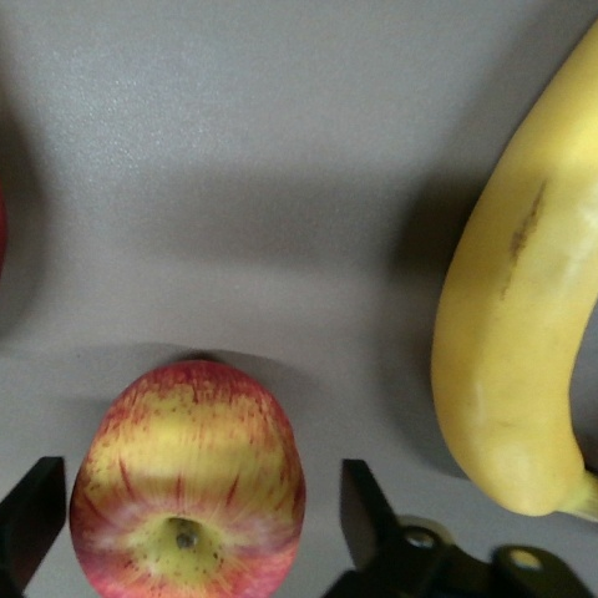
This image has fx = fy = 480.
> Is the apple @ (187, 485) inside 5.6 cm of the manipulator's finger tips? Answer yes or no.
Yes.
